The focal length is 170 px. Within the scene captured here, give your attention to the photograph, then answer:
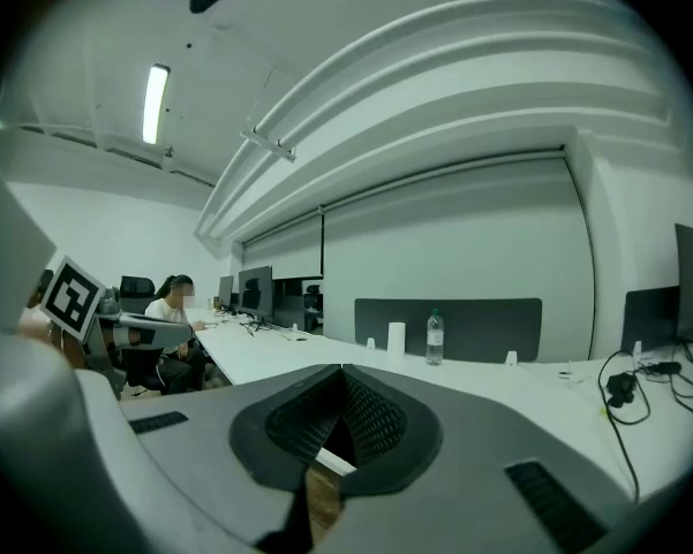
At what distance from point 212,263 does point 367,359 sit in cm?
342.1

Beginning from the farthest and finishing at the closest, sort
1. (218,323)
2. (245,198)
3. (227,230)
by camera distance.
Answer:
(227,230) > (245,198) > (218,323)

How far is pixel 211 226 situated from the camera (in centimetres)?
229.8

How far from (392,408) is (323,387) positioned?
0.041 meters

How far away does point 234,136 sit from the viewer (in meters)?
1.850

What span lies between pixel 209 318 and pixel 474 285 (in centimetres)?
221.0

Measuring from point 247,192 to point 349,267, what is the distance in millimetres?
1829

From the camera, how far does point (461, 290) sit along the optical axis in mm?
812

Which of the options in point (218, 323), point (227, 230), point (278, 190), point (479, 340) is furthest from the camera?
point (227, 230)

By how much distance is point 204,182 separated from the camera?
268.1 cm

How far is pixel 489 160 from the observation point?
27.74 inches

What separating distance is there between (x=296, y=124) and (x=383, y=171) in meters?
1.178

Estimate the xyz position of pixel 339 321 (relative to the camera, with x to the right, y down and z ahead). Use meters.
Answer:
(-0.052, 0.340, 1.285)

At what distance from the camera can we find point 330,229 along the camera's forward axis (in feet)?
4.675

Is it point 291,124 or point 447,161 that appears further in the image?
point 291,124

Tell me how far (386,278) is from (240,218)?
214.9cm

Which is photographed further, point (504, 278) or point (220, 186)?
point (220, 186)

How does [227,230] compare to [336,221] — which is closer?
[336,221]

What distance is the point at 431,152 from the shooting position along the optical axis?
792 millimetres

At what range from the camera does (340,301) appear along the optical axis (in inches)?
50.86

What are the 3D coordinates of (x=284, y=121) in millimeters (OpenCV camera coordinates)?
(-713, -1805, 1550)

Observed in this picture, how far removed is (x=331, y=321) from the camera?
133.4cm

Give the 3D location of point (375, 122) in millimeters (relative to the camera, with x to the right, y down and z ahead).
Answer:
(176, -932, 840)
